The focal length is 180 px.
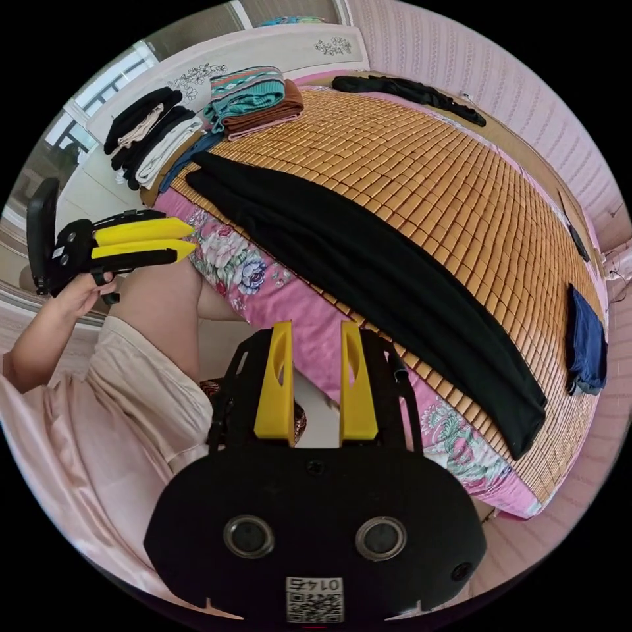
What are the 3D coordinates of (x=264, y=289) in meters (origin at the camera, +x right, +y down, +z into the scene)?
(-0.079, -0.050, 0.268)

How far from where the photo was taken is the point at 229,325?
826mm

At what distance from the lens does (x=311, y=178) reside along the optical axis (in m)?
0.285

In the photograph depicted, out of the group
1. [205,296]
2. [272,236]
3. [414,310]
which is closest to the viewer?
[414,310]

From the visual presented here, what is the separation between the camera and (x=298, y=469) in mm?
43

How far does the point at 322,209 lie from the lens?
10.29 inches

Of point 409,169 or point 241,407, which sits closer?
point 241,407

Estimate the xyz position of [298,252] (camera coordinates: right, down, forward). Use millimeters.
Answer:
(-27, -100, 253)

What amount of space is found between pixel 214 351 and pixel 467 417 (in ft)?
3.078

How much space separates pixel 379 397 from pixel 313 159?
0.434 metres

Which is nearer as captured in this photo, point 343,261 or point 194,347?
point 343,261

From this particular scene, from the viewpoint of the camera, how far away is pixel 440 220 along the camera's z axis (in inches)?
9.83

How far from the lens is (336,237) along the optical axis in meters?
0.246

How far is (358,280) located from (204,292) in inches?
14.28

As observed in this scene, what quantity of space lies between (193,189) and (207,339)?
0.680 meters

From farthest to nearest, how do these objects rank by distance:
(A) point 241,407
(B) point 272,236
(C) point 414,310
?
(B) point 272,236
(C) point 414,310
(A) point 241,407

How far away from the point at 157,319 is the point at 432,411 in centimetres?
44.1

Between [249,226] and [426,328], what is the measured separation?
1.019 ft

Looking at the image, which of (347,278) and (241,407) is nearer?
(241,407)

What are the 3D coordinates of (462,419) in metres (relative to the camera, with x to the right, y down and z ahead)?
(0.215, 0.143, 0.201)

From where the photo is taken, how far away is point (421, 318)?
221 mm

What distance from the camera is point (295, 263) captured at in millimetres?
258

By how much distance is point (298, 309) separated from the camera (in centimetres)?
25.6
